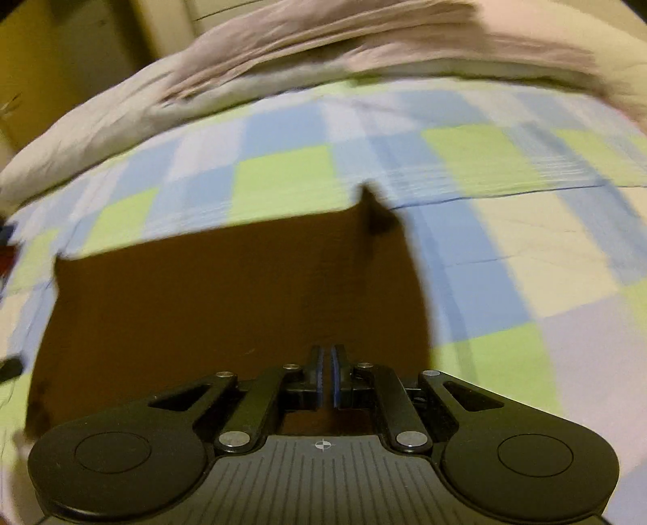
Prompt: I'd like the distance from the camera to the surface at (432, 167). Use mm. Digits only.
Response: 339

Prompt: Locate a bed and estimate the distance from the camera (mm).
Response: (323, 37), 475 millimeters

